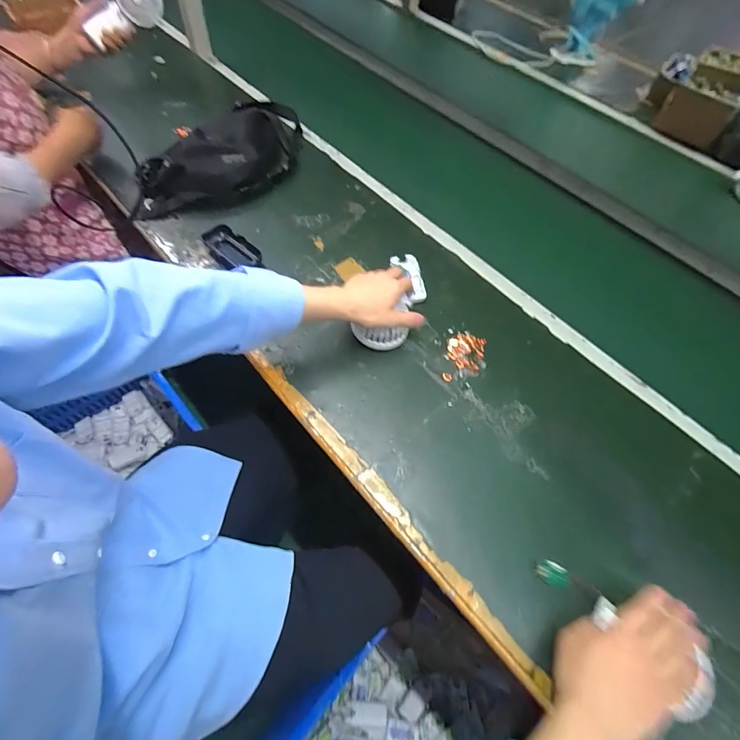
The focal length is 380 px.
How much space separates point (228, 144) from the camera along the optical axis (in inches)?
27.08

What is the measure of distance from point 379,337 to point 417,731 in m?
0.86

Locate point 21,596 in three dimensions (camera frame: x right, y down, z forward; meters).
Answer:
(-0.215, 0.140, 0.236)

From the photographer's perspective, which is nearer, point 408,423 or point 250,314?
point 250,314

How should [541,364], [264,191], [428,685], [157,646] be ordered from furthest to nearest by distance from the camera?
1. [428,685]
2. [264,191]
3. [541,364]
4. [157,646]

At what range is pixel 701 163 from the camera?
0.95 m

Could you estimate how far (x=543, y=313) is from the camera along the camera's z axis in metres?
0.65

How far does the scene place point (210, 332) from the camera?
415 mm

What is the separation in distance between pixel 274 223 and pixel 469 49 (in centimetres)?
99.4

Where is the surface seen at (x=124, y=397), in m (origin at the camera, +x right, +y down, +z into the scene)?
(-0.732, 0.083, 1.141)

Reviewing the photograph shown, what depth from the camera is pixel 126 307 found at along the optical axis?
34.7 cm

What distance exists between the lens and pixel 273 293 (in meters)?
0.44

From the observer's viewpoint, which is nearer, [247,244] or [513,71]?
[247,244]

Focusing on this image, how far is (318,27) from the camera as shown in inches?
41.68

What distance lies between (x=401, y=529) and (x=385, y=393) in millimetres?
185

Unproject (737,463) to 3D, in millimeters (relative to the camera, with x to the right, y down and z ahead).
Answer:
(514, 131, 535)

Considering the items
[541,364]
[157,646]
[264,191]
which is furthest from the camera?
[264,191]

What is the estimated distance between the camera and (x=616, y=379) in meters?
0.59

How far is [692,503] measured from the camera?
0.51 meters

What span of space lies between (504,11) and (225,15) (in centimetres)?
90.8

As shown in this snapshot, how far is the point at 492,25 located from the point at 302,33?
2.050ft

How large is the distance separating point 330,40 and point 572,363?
1102 mm
